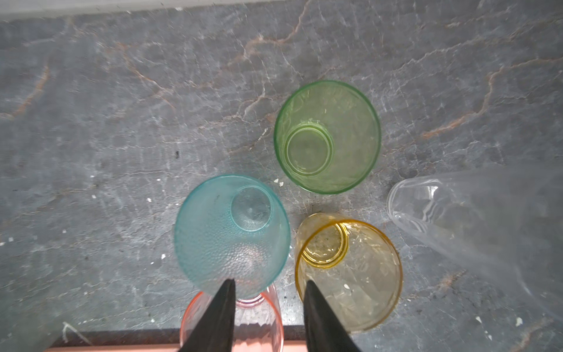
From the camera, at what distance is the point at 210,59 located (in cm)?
24.7

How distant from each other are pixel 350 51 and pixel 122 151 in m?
0.309

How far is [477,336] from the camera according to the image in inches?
9.44

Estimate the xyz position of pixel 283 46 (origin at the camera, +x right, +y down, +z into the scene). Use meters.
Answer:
(0.018, -0.151, 0.244)

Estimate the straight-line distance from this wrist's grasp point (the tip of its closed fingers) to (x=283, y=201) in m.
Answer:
0.154

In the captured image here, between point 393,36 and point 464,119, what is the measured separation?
12.8 cm

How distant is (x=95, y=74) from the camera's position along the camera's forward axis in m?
0.252

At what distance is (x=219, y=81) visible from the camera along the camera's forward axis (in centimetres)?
24.7

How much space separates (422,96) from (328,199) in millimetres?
164

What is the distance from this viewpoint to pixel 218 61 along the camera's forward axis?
0.809ft

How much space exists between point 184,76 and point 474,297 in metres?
0.439

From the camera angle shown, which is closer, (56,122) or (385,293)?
(385,293)

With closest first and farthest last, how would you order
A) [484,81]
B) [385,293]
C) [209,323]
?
[209,323]
[385,293]
[484,81]

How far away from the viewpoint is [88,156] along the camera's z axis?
0.830 ft

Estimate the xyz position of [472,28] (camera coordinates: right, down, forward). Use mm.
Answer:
(245, -167, 237)

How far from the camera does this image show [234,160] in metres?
0.247

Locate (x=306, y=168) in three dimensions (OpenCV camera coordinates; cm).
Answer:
(4.6, -0.8, 24.2)

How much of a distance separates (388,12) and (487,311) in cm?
36.1

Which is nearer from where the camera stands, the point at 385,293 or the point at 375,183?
the point at 385,293

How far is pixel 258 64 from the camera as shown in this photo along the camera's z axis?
0.245 meters

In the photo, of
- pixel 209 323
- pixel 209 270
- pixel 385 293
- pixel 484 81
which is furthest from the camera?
pixel 484 81

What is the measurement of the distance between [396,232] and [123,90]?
1.249ft

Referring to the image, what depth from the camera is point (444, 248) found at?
0.788 feet

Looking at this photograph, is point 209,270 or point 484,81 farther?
point 484,81

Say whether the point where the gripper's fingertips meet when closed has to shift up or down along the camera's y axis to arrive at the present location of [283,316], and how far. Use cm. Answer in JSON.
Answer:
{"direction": "down", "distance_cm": 11.4}

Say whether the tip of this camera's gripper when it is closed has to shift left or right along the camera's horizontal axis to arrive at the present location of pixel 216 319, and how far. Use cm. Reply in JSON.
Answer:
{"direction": "left", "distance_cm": 1.7}

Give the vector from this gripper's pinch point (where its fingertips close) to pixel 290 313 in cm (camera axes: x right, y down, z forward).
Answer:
(2.9, 11.1, 15.2)
